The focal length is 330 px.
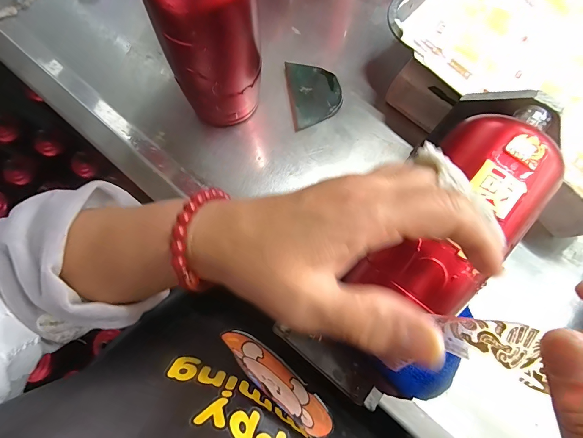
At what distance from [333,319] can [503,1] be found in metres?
0.41

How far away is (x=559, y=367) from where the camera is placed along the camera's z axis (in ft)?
0.40

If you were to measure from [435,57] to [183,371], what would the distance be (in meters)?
0.34

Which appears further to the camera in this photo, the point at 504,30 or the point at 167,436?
the point at 504,30

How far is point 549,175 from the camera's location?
8.89 inches

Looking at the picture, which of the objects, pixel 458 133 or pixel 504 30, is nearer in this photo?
pixel 458 133

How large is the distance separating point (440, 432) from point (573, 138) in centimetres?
30.7

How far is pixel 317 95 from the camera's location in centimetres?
37.3

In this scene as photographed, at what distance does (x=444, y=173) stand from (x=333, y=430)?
0.797ft

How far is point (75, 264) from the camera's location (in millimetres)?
202

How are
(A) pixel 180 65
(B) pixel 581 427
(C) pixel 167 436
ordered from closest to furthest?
(B) pixel 581 427
(C) pixel 167 436
(A) pixel 180 65

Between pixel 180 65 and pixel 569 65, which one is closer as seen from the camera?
pixel 180 65

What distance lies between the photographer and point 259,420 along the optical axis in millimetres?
196

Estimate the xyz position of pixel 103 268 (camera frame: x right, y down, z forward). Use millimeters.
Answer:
(-111, 29, 195)

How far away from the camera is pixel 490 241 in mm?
141

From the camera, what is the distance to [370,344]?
0.423 ft

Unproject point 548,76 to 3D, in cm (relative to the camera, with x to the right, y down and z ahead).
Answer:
(26.7, -14.7, 34.4)

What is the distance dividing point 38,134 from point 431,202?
88.8 cm

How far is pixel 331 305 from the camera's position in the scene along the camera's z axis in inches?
5.20

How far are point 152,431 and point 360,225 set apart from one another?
151 mm

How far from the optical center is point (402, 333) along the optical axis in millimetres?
126

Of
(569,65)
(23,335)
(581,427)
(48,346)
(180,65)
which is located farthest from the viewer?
(569,65)

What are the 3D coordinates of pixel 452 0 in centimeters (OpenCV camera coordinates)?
(17.2, -23.3, 35.4)
